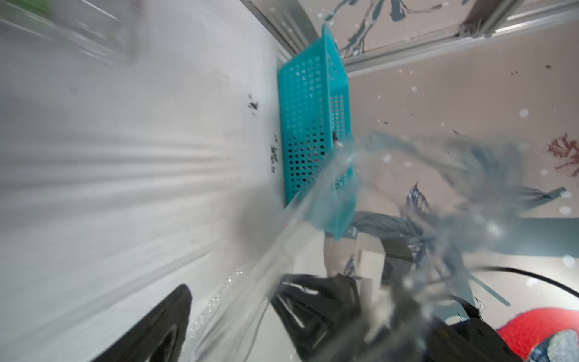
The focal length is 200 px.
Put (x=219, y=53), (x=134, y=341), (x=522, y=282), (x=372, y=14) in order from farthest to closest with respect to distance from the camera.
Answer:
(x=522, y=282)
(x=372, y=14)
(x=219, y=53)
(x=134, y=341)

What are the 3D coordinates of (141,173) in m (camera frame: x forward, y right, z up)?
(0.165, -0.119, 0.003)

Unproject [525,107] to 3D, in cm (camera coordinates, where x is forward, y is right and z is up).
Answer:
(46.0, 53.8, 14.8)

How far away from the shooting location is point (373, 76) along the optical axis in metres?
0.602

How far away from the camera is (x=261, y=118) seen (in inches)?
13.34

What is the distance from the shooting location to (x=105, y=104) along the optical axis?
0.474 ft

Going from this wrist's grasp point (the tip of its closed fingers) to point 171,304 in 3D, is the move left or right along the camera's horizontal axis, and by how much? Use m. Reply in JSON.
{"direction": "left", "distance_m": 0.047}

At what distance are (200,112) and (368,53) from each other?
54.4cm

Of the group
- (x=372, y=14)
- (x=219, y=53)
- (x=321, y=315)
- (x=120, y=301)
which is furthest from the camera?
(x=372, y=14)

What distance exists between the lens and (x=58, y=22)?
0.125 meters

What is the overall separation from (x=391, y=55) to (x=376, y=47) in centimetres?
4.7

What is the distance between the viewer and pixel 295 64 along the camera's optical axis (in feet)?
1.209

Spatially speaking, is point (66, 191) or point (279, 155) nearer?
point (66, 191)

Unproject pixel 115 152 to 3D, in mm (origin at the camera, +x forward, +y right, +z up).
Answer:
(149, -127, 17)

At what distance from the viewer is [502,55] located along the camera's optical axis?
18.75 inches

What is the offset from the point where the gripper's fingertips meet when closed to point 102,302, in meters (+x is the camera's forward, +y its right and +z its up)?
(0.043, -0.127, -0.030)

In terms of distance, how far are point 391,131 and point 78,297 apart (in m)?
0.653

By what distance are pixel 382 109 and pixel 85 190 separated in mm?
642

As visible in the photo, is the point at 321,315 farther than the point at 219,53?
No

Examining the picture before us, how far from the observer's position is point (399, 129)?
0.573 meters

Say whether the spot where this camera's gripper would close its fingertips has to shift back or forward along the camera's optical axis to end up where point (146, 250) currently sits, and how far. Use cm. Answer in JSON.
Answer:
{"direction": "forward", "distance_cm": 7.0}

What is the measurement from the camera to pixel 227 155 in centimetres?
25.9

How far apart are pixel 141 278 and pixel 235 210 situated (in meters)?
0.122

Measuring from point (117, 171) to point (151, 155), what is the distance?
0.093 ft

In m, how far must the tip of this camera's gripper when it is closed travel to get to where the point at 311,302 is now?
0.133

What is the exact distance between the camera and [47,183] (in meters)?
0.118

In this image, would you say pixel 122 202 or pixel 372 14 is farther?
pixel 372 14
